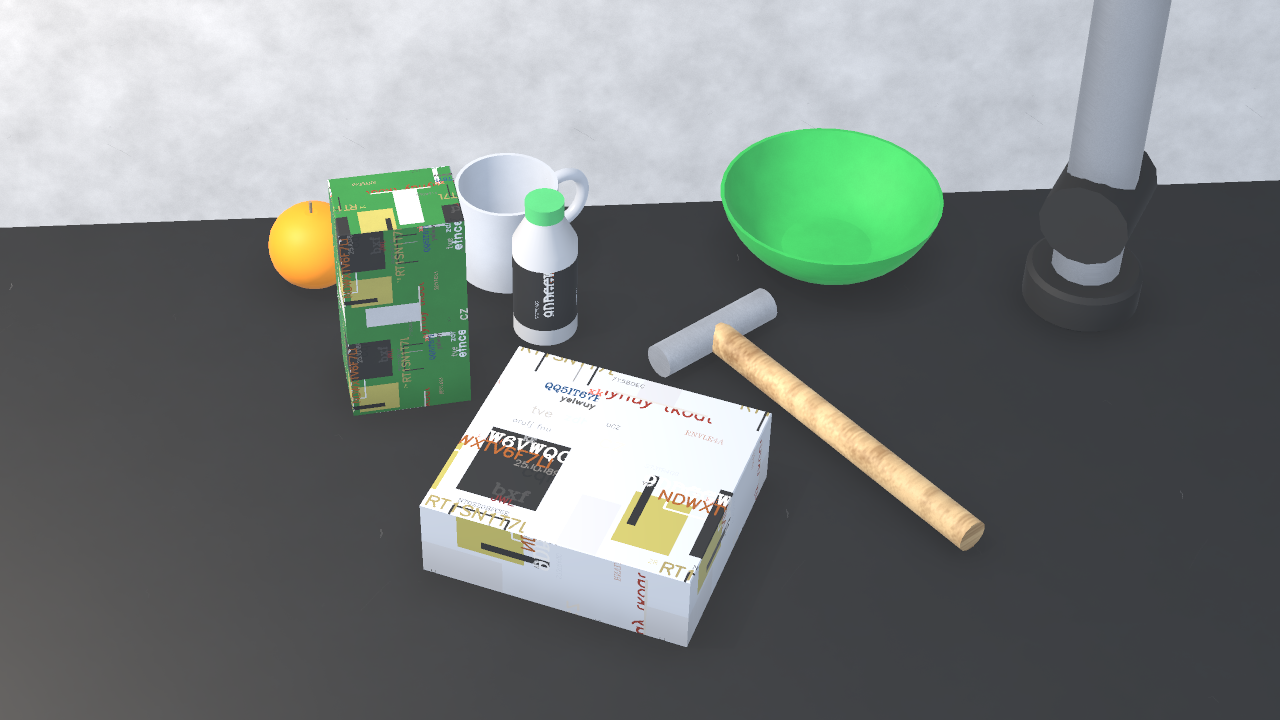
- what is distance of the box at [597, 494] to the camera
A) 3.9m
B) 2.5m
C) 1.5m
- C
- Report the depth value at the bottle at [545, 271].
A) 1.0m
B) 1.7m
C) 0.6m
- B
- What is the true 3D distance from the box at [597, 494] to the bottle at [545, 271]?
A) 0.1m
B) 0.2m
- B
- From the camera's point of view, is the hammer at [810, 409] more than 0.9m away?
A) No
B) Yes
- B
